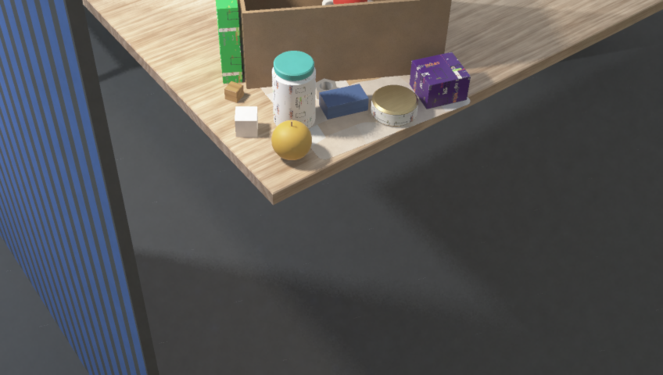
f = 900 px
Q: Can you estimate how far the point at (512, 169) is from the jar @ (294, 88)? Answer in a sentence.
A: The actual distance between the jar @ (294, 88) and the point at (512, 169) is close to 4.5 ft.
Q: The block @ (343, 101) from the cube @ (246, 121), distance? Answer in a sentence.
A: The cube @ (246, 121) lies at a distance from the block @ (343, 101) of about 0.6 ft.
Q: Give the depth of the jar @ (294, 88) relative to the camera. Tell me briefly.
A: From the lens, the jar @ (294, 88) is about 5.0 ft away.
Q: quick check: the point at (51, 251) or the cube @ (246, 121) closer to cam? Answer in a sentence.
A: Weighing the point at (51, 251) against the cube @ (246, 121) for camera distance, the nearer is the cube @ (246, 121).
Q: Say which is more distant from the camera: the point at (512, 169) or the point at (409, 108). Answer in a sentence.
A: As for the point at (512, 169) and the point at (409, 108), the farther away is the point at (512, 169).
